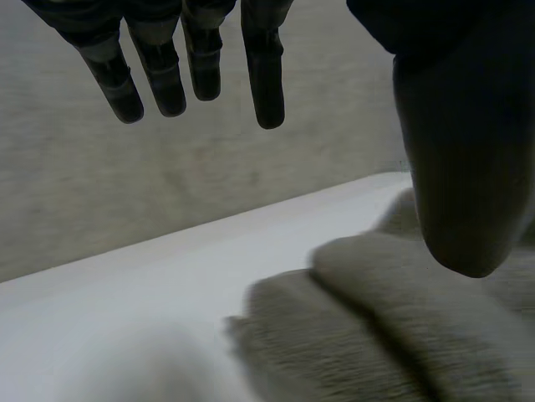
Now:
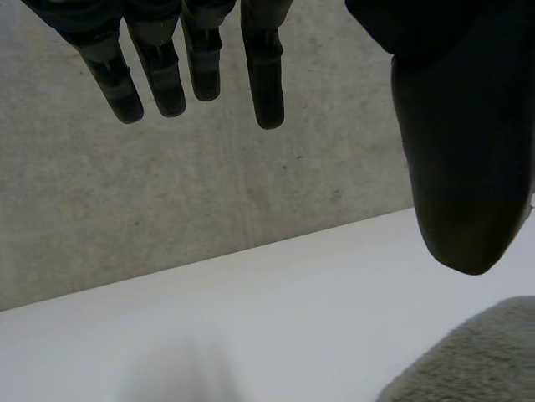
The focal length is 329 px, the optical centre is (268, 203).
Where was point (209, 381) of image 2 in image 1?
[131, 350]
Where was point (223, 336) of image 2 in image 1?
[144, 310]
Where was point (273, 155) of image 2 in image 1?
[190, 137]
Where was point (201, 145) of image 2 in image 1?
[110, 124]
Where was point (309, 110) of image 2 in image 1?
[225, 93]
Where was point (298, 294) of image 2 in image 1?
[222, 265]
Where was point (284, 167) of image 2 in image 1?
[202, 149]
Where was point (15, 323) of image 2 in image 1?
out of view
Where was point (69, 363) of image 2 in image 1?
out of view
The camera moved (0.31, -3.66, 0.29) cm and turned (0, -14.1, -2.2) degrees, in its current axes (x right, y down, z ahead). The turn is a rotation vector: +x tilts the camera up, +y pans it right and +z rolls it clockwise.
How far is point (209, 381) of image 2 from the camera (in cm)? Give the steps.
Same point in image 1: (131, 350)
Lens distortion: small
With the camera's turn undone = (131, 350) rotated by (0, 14.1, 2.2) degrees = (214, 336)
Disparity in y = 336 − 381 = -45 px
Pixels from centre = 336 − 203 = 133 px
Depth = (focal length × move down − pixels from centre × move ahead) ÷ disparity = (329 × (-3.66) − 133 × 0.29) ÷ (-45) = (-1204.14 − 38.57) ÷ (-45) = -1242.71 ÷ (-45) = 27.6 cm
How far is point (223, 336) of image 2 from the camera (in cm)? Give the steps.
Same point in image 1: (144, 310)
Lens distortion: small
With the camera's turn undone = (144, 310) rotated by (0, 14.1, 2.2) degrees = (227, 301)
Disparity in y = 301 − 336 = -35 px
Pixels from centre = 301 − 203 = 98 px
Depth = (focal length × move down − pixels from centre × move ahead) ÷ disparity = (329 × (-3.66) − 98 × 0.29) ÷ (-35) = (-1204.14 − 28.42) ÷ (-35) = -1232.56 ÷ (-35) = 35.2 cm
